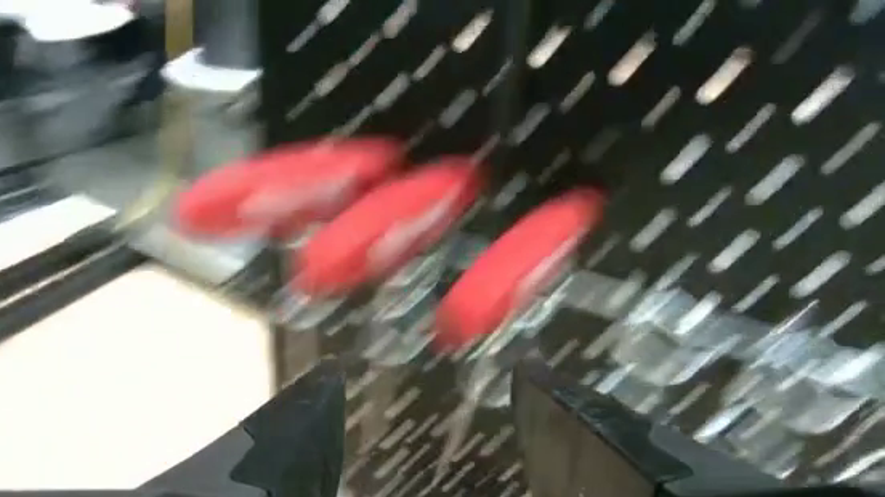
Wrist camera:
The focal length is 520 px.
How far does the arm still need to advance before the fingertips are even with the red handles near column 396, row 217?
2.3 in
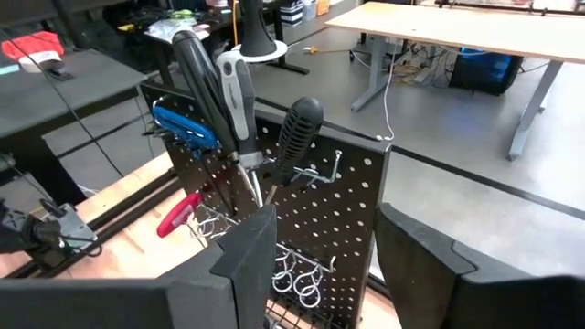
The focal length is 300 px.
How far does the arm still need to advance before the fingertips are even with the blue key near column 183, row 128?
8.1 in
